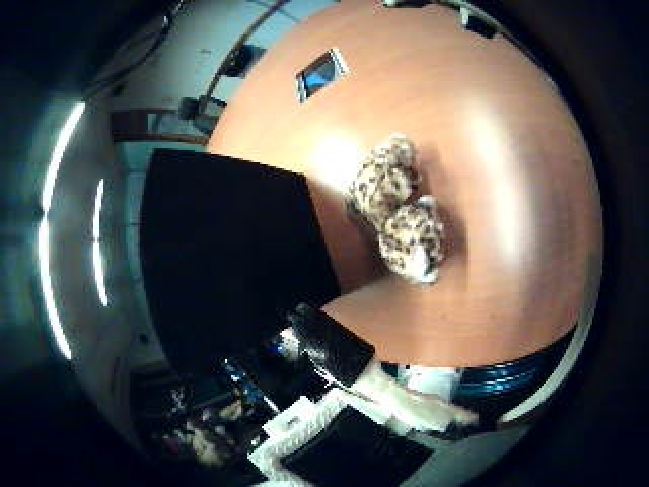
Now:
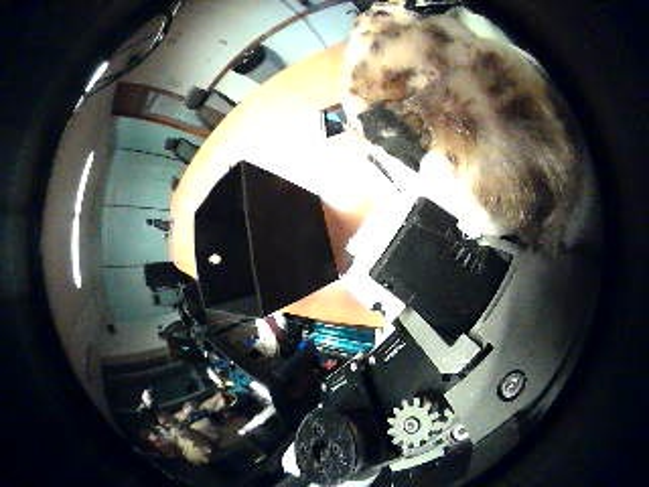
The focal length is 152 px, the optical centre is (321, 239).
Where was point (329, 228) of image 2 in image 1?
[321, 219]
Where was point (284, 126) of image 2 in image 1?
[264, 106]
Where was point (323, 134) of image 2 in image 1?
[302, 98]
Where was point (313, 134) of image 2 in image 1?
[291, 102]
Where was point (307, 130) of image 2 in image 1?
[285, 101]
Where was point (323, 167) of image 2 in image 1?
[305, 135]
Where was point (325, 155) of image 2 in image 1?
[306, 119]
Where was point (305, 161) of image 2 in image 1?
[285, 135]
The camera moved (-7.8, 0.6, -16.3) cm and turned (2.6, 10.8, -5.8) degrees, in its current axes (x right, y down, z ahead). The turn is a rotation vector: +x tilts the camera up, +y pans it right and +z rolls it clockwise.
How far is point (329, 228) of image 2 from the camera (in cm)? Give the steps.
Match in image 1: (321, 219)
Lens distortion: small
With the camera's turn undone = (321, 219) rotated by (-2.6, -10.8, 5.8) degrees = (294, 224)
Disparity in x = 294 - 329 = -35 px
Pixels from centre = 294 - 321 = -27 px
Depth = (focal length × move right - pixels from centre × move ahead) / disparity = (152 × (-7.8) - (-27) × (-16.3)) / (-35) = (-1185.6 - 440.1) / (-35) = -1625.7 / (-35) = 46.4 cm
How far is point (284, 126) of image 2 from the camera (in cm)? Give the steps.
Match in image 1: (264, 106)
Lens distortion: too large to triangulate
Depth by eye ≈ 57.0 cm
